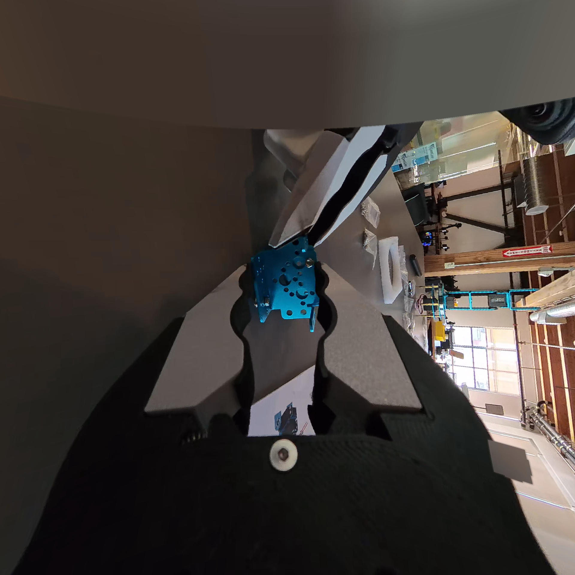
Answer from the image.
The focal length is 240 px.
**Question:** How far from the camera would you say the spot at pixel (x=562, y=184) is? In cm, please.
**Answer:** Depth: 493.5 centimetres.

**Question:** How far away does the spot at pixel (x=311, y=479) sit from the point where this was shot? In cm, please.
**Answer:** Roughly 4.7 centimetres.

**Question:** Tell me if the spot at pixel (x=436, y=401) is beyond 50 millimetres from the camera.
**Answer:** yes

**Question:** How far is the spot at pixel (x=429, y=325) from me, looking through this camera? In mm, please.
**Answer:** The spot at pixel (x=429, y=325) sits about 4017 millimetres away.

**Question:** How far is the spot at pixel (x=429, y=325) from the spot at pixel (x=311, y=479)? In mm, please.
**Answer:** It comes to 4658 millimetres.

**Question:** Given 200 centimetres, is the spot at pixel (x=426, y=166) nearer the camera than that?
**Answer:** no

